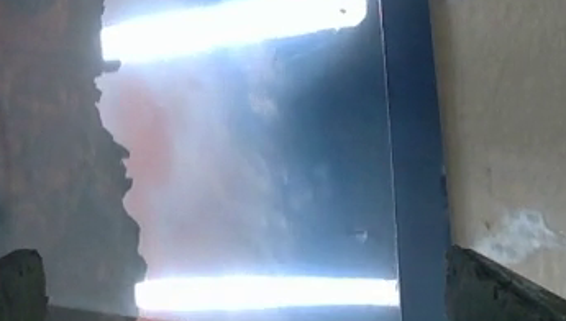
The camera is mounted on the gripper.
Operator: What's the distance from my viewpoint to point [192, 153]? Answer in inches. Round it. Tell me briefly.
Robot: Measured from the camera, point [192, 153] is 8 inches away.
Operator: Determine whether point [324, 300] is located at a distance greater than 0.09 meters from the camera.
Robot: Yes.
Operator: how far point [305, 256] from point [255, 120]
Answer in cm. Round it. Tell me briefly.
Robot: In the real scene, point [305, 256] and point [255, 120] are separated by 4 centimeters, point to point.
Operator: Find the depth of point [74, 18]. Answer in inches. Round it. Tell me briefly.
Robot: From the lens, point [74, 18] is about 8 inches away.
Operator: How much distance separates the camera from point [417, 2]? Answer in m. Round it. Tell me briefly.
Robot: The range from the camera to point [417, 2] is 0.17 meters.
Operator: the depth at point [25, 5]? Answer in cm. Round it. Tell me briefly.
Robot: The distance between the lens and point [25, 5] is 21 centimeters.
